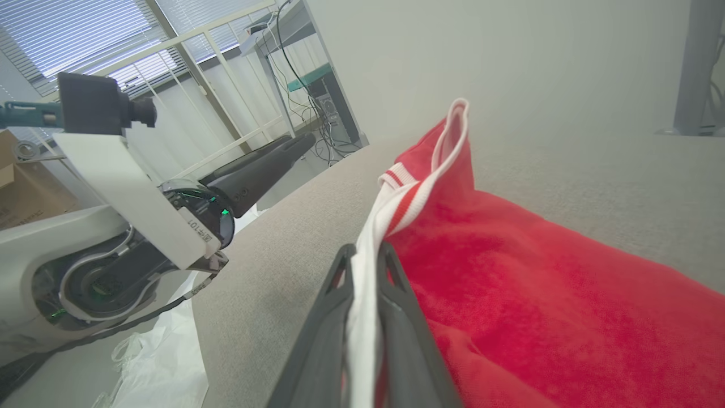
* **spatial distance the point at (247, 324) to the point at (597, 84) (millimetres):** 686
* **the point at (598, 251) depth from viewpoint (millimetres):** 177
* **farthest of the point at (655, 183) and the point at (504, 306):** point at (655, 183)
